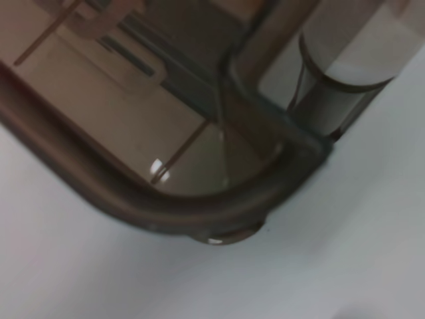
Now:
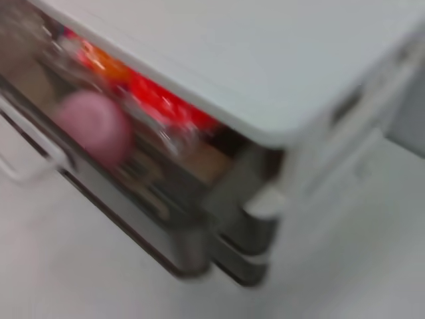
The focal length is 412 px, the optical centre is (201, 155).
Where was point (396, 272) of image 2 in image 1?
out of view
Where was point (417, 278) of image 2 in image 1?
out of view
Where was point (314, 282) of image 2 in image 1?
[383, 154]
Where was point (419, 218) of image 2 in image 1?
out of view
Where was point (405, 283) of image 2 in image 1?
out of view
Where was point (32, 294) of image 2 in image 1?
out of view
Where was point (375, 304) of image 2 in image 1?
out of view
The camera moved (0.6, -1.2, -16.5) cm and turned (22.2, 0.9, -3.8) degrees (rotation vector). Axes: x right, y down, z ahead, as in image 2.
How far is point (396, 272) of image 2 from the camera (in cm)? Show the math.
Match in image 1: out of view, so can't triangulate
Depth ~ 47.1 cm
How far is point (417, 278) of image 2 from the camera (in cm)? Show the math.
Match in image 1: out of view, so can't triangulate
Depth ~ 46.8 cm
